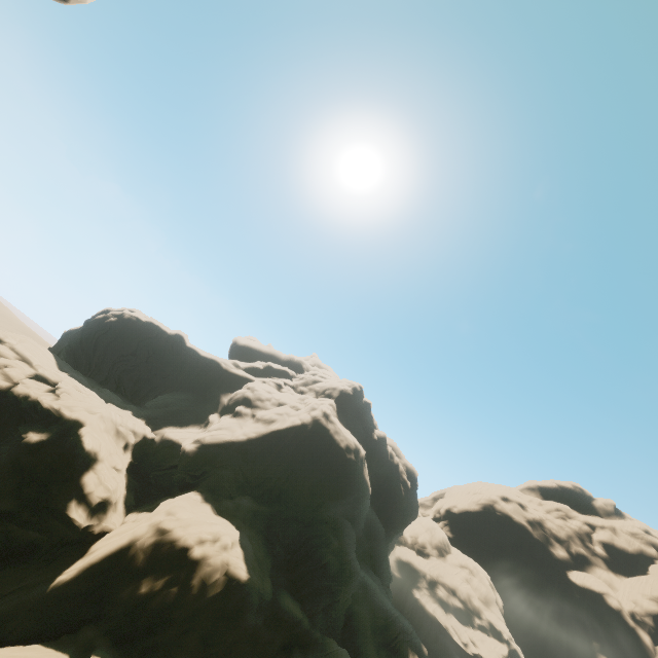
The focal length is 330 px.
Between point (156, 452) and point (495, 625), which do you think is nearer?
point (156, 452)

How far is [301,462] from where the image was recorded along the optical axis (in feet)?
127

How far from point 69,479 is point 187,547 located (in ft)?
32.2

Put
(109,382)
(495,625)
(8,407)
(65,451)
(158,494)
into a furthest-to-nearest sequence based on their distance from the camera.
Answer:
(495,625) → (109,382) → (158,494) → (8,407) → (65,451)

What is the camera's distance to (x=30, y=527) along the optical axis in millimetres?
22844

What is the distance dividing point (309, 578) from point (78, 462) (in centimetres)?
2349

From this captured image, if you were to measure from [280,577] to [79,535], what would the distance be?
57.2 feet

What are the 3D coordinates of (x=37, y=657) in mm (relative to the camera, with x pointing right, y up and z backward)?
(-15158, -17083, -17109)

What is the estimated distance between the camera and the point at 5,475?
23234 mm

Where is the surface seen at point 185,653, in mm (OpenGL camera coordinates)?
(-9175, -20751, -21047)

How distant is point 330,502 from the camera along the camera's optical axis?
1500 inches

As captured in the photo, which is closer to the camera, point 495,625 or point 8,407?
point 8,407

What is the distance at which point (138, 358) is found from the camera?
4819 centimetres

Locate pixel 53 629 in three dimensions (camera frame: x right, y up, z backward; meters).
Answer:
(-16.21, -17.72, -19.39)

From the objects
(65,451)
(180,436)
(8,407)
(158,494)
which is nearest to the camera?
(65,451)

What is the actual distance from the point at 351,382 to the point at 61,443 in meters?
41.7

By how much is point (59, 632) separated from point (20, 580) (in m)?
5.54

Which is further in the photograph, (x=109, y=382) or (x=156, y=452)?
(x=109, y=382)

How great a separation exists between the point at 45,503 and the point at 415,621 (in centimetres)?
7864

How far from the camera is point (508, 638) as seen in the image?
6291 cm

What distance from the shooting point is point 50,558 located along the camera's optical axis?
23859 millimetres

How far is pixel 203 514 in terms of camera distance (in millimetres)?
27531

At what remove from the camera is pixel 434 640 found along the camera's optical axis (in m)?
66.8
